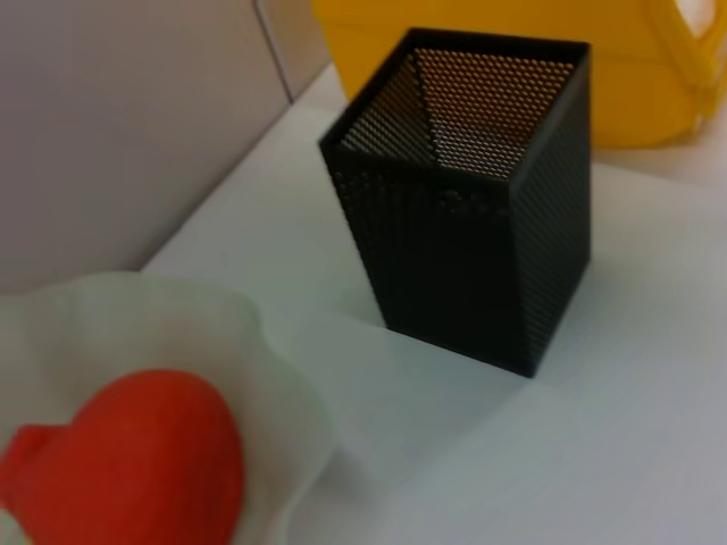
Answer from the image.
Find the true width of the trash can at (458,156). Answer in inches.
About 4.0 in, judging by the image.
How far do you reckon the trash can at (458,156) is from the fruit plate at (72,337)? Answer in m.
Straight line: 0.187 m.
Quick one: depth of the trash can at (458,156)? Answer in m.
Its depth is about 0.297 m.
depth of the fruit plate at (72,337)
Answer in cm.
30.9 cm, roughly.
